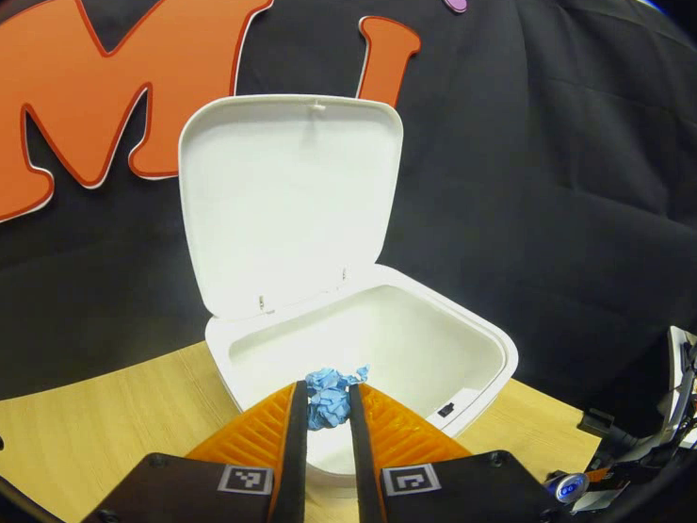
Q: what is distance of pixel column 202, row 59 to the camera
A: About 25.2 cm.
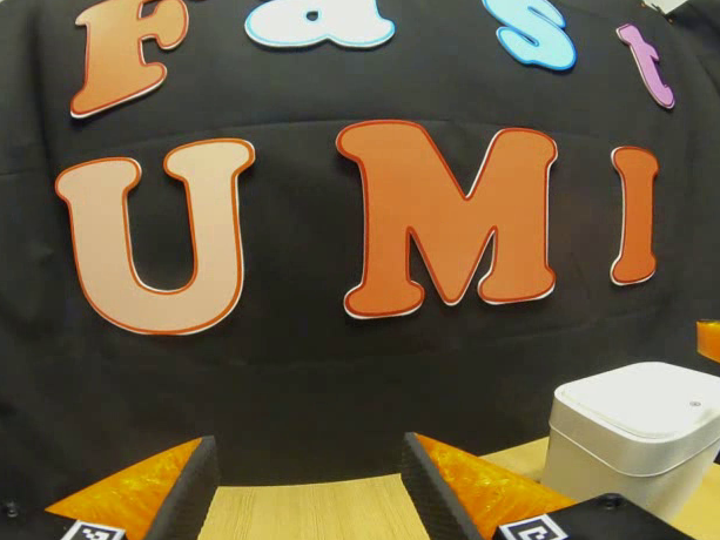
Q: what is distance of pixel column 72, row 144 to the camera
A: About 46.2 cm.
